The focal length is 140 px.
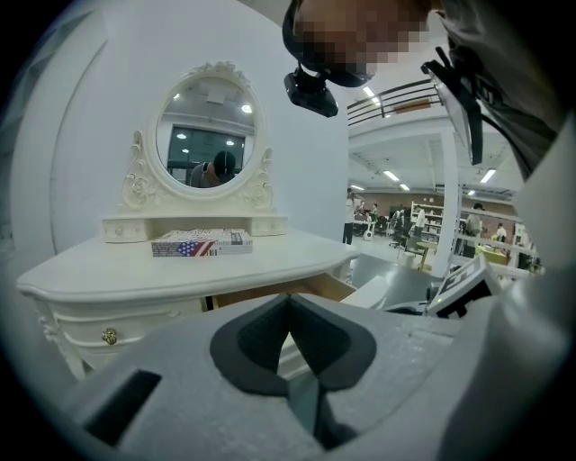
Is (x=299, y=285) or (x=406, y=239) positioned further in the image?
(x=406, y=239)

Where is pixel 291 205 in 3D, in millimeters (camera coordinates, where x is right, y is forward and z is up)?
(16, 766, 131)

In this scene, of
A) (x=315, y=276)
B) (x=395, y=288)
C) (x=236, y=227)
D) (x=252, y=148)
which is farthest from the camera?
(x=395, y=288)

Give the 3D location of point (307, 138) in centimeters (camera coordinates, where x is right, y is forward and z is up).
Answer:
(12.1, 76.5, 57.3)

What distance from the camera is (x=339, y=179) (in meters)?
1.01

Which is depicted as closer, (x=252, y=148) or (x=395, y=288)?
(x=252, y=148)

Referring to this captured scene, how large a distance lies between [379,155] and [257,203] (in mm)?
4379

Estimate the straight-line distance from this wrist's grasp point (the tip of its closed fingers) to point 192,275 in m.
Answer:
0.21

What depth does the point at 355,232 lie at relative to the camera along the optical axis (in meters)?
5.57

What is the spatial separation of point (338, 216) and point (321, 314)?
107.1cm

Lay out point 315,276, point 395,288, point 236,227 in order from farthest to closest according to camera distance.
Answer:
point 395,288, point 236,227, point 315,276

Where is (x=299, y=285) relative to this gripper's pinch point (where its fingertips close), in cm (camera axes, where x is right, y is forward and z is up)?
(3.0, 33.5, -14.3)

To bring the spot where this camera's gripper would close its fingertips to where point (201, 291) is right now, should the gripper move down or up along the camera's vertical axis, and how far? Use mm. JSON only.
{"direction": "down", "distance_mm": 50}

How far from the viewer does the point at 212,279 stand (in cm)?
20.8

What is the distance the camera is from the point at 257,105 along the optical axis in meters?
0.54

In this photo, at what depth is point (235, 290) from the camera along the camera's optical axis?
0.735ft

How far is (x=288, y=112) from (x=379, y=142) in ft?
9.76

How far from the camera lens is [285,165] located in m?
0.71

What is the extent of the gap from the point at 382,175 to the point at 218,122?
5.51m

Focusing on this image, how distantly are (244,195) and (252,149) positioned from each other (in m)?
0.24

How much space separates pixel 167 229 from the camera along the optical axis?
1.209 ft

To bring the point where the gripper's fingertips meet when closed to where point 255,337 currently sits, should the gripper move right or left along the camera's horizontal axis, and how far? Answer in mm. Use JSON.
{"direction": "left", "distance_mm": 27}

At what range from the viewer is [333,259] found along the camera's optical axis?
13.47 inches

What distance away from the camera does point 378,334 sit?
4.8 centimetres

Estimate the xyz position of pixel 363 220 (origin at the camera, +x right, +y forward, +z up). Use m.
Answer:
(3.156, 5.312, 0.358)

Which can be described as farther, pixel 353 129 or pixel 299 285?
pixel 353 129

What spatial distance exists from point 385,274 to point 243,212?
2.62 metres
